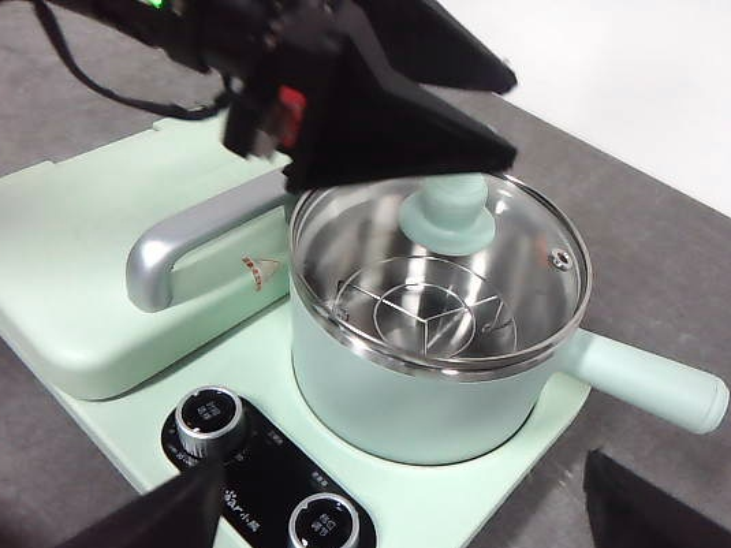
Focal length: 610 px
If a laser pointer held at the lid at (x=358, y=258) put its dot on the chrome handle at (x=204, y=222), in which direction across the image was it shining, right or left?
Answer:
left
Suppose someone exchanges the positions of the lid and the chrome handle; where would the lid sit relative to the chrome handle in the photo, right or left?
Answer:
left
